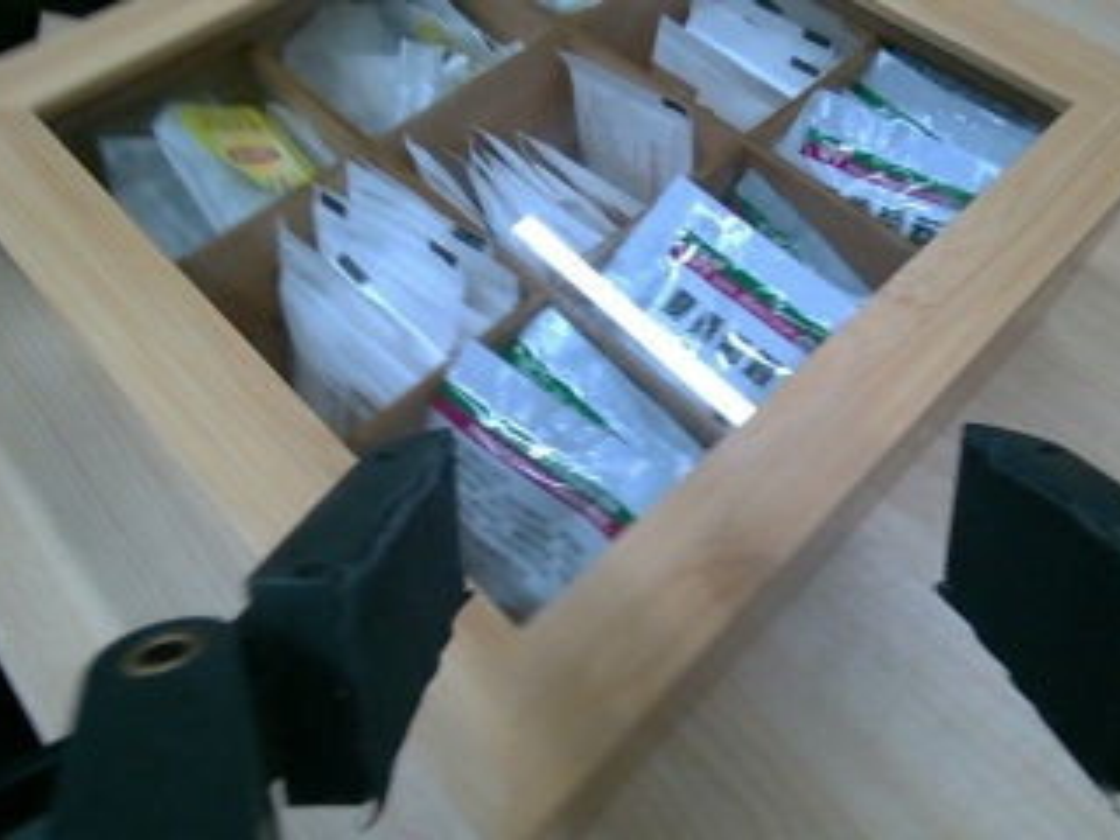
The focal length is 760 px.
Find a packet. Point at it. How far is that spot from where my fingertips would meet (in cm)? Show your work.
Where the fingertips would meet: pixel (703, 464), depth ≈ 11.2 cm
Packet: pixel (733, 295), depth ≈ 17.3 cm
Ahead = object depth − fingertip depth = 17.3 − 11.2 = 6.1 cm
Right of the fingertips ≈ 1.2 cm
Down from the fingertips ≈ -3.5 cm
Total distance = √(ahead² + right² + down²) = √(6.1² + 1.2² + (-3.5)²) = 7.1 cm
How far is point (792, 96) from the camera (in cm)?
21.2
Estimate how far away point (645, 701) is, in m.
0.124
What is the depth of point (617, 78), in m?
0.214
